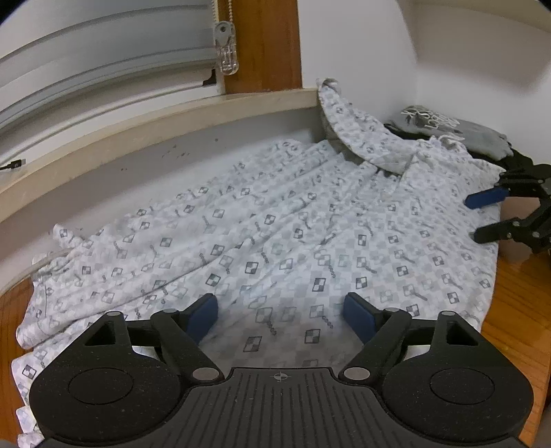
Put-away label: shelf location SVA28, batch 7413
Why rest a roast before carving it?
Resting lets the juices settle back into the meat so less is lost when it is cut.

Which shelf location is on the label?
The shelf location is SVA28.

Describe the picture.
A pale, crumpled cloth with a speckled pattern is spread over a brown wooden surface, with black gripper parts in the foreground and another dark mechanical part at the right.

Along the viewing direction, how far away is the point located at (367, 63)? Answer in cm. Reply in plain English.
Close to 46.4 centimetres.

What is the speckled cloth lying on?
A brown wooden surface

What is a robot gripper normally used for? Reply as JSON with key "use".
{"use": "grasping and moving objects"}

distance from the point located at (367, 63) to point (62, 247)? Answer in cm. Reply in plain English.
Looks like 63.5 centimetres.

